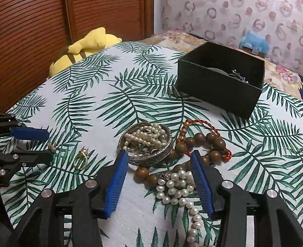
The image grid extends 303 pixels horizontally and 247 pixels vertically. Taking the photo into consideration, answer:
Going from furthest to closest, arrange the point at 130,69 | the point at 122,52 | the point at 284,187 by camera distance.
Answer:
the point at 122,52 > the point at 130,69 > the point at 284,187

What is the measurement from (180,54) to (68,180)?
35.3 centimetres

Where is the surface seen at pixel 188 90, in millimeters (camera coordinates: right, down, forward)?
(58, -52, 237)

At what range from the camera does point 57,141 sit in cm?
19.0

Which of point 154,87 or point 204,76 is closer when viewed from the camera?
point 204,76

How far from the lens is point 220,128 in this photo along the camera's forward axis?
194 mm

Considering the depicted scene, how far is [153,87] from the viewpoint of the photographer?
260mm

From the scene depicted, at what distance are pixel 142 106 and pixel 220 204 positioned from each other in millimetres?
184

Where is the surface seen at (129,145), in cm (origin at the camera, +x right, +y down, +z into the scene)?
(-2.5, 2.5, 17.5)

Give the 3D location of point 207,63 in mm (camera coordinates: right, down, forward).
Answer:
(119, -126, 296)

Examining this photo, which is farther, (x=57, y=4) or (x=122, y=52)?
(x=57, y=4)

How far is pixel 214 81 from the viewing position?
19.5 centimetres

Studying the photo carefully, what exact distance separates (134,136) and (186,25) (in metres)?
2.227

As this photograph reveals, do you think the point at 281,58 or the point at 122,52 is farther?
the point at 281,58

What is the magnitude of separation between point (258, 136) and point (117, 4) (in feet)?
3.963

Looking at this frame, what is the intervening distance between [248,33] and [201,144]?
2.045 meters

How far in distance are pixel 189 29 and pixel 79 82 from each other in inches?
83.19

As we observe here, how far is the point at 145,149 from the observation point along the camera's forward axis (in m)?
0.167

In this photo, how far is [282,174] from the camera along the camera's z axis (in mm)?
135

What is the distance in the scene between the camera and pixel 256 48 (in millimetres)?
1355

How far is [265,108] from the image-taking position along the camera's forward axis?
0.214m

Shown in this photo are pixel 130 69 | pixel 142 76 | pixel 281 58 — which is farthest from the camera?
pixel 281 58

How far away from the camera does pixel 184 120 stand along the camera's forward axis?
0.208 m
